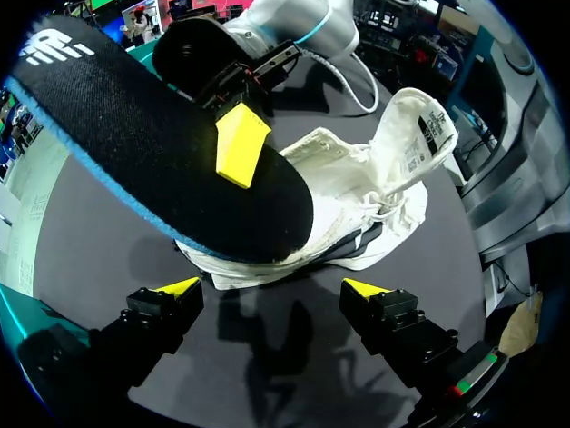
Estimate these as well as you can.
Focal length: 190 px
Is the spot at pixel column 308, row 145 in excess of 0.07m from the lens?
Yes.
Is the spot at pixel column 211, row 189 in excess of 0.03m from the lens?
Yes.
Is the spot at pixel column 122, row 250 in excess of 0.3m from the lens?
No.
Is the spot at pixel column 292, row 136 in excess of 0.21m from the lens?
Yes.
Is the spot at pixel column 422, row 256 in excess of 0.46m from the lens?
No.
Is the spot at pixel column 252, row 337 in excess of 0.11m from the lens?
Yes.
